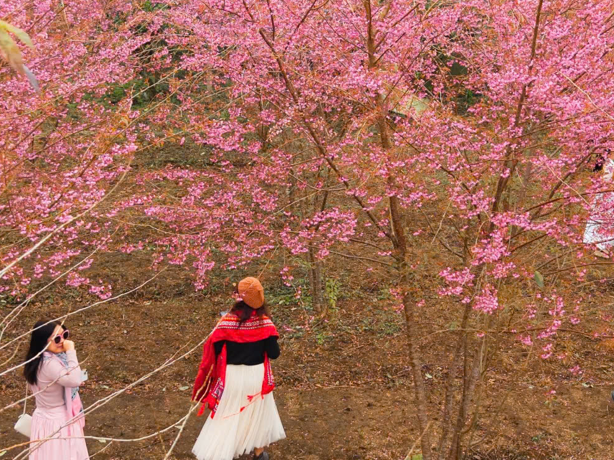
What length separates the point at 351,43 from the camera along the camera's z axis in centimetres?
632

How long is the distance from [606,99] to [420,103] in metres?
2.32

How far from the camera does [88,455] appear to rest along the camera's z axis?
201 inches

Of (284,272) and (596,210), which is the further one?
(284,272)

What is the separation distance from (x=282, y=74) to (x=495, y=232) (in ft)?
5.27

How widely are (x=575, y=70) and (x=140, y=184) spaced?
5.07 m

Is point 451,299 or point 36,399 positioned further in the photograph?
point 451,299

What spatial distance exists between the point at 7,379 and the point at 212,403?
2.79 metres

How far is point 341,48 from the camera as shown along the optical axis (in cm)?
626

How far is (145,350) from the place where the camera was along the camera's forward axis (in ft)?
26.3

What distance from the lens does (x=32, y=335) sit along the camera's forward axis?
15.2ft

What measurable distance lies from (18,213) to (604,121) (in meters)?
4.25

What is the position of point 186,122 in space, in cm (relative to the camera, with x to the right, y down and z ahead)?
(-119, -109, 857)

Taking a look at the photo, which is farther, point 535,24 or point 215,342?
point 215,342

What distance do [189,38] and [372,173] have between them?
4655 mm

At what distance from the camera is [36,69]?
7425mm

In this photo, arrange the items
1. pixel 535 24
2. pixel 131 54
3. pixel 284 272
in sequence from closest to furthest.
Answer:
pixel 535 24 < pixel 284 272 < pixel 131 54

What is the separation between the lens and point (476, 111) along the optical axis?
5956 millimetres

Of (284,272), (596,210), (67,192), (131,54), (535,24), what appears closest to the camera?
(535,24)

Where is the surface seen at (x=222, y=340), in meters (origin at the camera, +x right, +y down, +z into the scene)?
(-0.53, 0.71, 5.50)

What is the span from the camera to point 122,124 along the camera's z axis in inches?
275

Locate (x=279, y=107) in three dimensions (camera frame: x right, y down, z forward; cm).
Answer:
(-19, -90, 612)

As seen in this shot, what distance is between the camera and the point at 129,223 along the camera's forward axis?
24.3 ft
